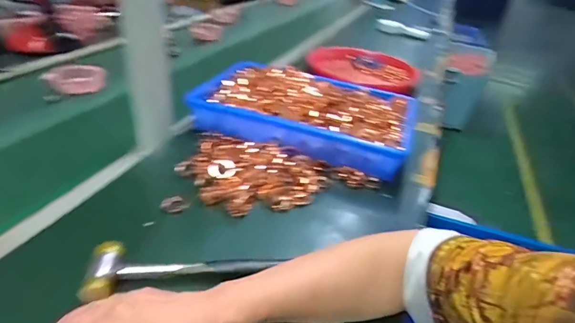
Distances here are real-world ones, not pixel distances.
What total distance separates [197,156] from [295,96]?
231 mm

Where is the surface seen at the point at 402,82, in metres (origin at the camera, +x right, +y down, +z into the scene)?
(0.298, -0.206, 0.968)

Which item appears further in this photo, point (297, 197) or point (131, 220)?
point (131, 220)

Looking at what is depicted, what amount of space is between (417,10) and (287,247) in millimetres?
1645

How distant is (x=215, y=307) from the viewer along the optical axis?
0.307m

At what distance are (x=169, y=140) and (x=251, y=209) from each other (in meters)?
0.194

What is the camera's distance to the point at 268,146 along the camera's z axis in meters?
0.570

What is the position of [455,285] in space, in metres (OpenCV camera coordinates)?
(0.129, 0.095, 0.286)

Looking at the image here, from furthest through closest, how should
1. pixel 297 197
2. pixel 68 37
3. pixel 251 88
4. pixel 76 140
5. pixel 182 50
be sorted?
1. pixel 182 50
2. pixel 68 37
3. pixel 251 88
4. pixel 76 140
5. pixel 297 197

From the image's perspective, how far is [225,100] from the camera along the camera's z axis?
0.650 metres

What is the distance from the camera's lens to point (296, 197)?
50.2 centimetres

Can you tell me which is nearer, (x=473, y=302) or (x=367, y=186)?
(x=473, y=302)

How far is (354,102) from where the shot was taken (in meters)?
0.706

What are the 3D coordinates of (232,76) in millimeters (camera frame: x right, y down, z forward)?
(-102, -159, 698)

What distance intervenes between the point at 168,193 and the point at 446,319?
0.441 metres

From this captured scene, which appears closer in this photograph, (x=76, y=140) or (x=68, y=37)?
(x=76, y=140)

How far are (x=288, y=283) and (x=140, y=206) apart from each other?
1.177 feet

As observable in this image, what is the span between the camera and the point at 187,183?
1.960ft

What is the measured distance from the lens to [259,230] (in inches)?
18.58

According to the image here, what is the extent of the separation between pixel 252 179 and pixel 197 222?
157 millimetres

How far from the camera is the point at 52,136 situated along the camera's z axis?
0.555 m

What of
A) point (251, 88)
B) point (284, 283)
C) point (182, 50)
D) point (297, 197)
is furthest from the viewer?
point (182, 50)

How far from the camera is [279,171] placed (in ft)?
1.755
